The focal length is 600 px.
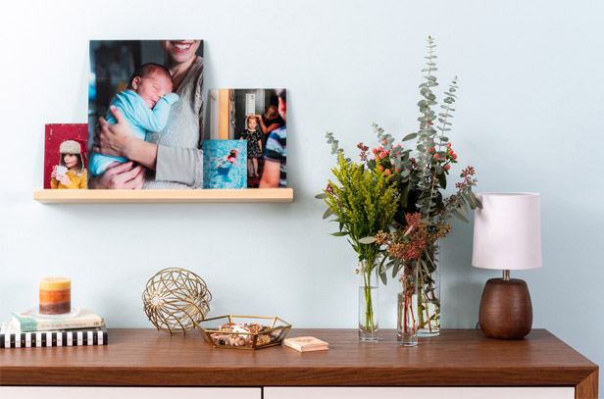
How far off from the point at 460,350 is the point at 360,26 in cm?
109

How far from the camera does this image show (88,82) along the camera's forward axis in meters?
2.01

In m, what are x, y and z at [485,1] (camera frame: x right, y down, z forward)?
(0.62, -0.67, 2.04)

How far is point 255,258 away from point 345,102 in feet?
2.00

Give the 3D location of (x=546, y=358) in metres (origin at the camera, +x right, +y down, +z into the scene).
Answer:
(0.67, 0.44, 1.65)

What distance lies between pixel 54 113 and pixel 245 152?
2.16ft

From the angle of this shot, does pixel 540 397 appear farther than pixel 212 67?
No

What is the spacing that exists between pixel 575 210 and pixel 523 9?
2.32 feet

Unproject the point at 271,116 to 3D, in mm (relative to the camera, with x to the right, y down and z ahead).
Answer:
(-103, -279, 2012)

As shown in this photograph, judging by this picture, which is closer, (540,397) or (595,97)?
(540,397)

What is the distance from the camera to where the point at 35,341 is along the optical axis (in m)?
1.75

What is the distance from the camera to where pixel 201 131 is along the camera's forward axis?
1979mm

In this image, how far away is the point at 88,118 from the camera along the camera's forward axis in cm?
198

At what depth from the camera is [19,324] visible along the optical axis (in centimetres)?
176

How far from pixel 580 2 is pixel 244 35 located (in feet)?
3.77

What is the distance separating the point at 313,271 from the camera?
2.04 meters

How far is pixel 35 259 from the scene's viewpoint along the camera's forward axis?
2.02 meters

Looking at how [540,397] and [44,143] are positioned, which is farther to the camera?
[44,143]

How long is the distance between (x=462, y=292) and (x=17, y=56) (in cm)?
170

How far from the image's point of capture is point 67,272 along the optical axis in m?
2.03

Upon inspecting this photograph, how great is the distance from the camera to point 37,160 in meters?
2.02
